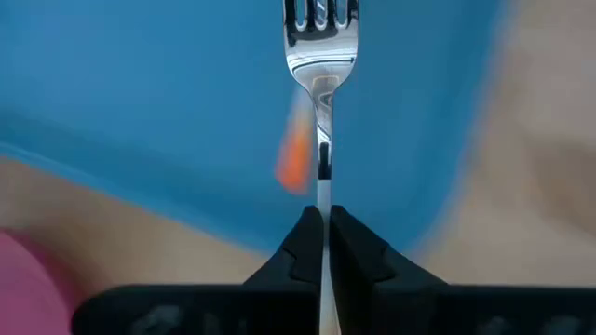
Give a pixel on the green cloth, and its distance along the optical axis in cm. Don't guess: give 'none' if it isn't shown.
none
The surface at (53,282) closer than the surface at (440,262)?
No
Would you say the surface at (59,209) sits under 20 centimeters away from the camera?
No
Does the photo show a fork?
Yes
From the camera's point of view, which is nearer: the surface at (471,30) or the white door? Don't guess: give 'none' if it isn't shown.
none
